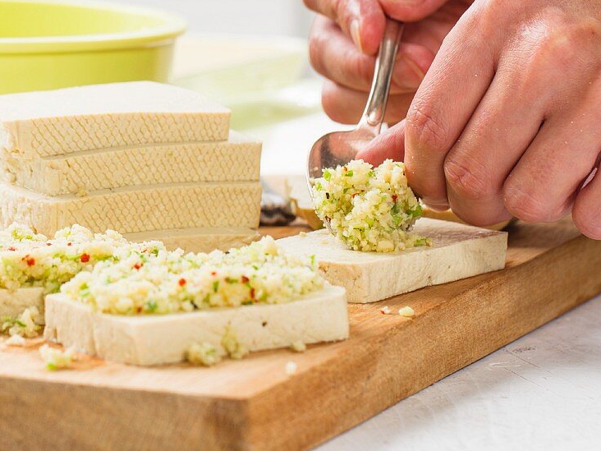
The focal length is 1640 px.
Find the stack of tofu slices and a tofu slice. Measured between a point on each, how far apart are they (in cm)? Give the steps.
Stack of tofu slices: pixel (119, 163), depth: about 65.3 cm
Tofu slice: pixel (194, 329), depth: about 54.3 cm
Difference in the image plane: about 6.4 cm
Depth difference = 65.3 - 54.3 = 11.0 cm
Straight-line distance = sqrt(difference in the image plane^2 + depth difference^2) = sqrt(6.4^2 + 11.0^2) = 12.7 cm
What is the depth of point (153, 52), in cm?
75.0
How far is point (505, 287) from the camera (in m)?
0.642
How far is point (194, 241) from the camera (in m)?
0.672
